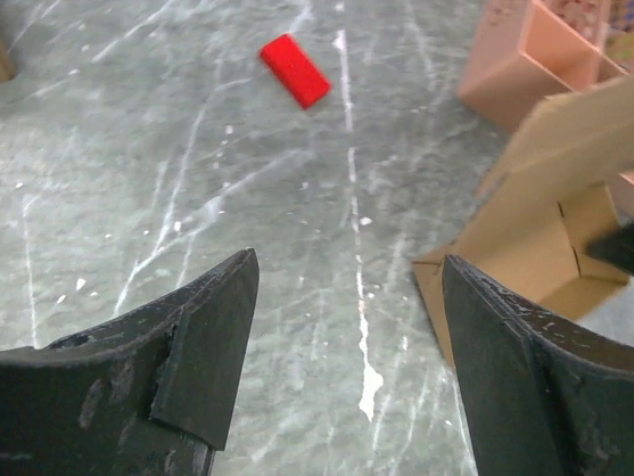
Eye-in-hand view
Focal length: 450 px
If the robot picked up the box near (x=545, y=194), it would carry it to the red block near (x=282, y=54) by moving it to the left in the frame.
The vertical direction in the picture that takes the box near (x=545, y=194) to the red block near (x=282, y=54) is up.
